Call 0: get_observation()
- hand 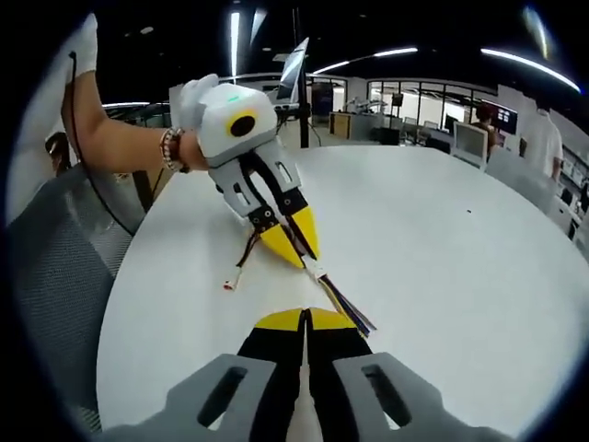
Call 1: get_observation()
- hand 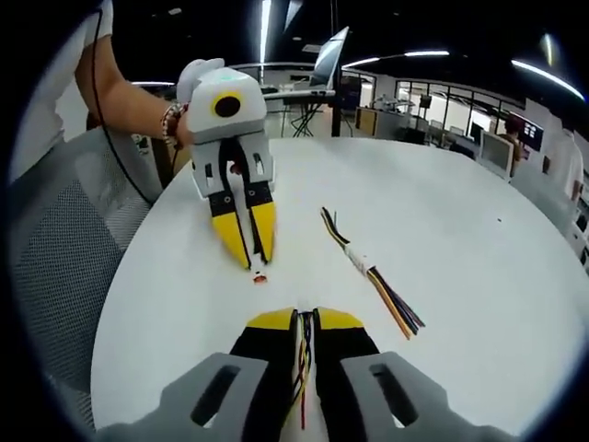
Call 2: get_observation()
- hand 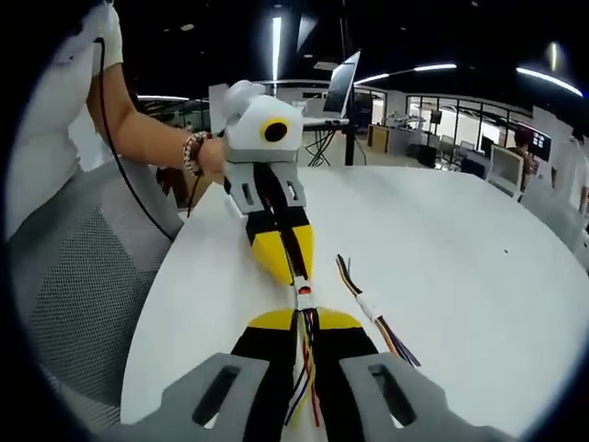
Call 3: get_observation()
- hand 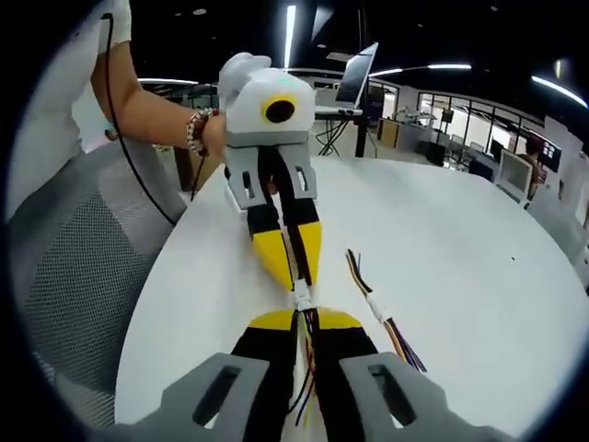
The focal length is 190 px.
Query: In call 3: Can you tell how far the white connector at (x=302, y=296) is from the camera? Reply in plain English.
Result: The camera is 137 mm from the white connector at (x=302, y=296).
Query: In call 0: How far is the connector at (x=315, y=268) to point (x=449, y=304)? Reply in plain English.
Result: Close to 143 mm.
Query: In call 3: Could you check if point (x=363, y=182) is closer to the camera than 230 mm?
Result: no
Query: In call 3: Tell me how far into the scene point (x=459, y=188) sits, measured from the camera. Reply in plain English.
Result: About 465 mm from the camera.
